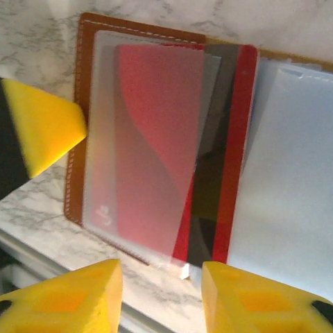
Need the left-right offset of the red credit card at pixel (235,139) wrt the fingertips. Tell me briefly. 2.5 cm right, roughly.
Tell me the end-effector-frame translation to the frosted pocket sleeve at pixel (146,139). Answer in a sentence. You'd move 0.7 cm left, 3.6 cm up and 3.7 cm forward.
What is the depth value of the red credit card at pixel (235,139)? Tell me briefly. Approximately 9.6 cm.
Which direction, up or down in its own view, must the hand go to point right at the red credit card at pixel (235,139)? Answer in a sentence. Camera frame says up.
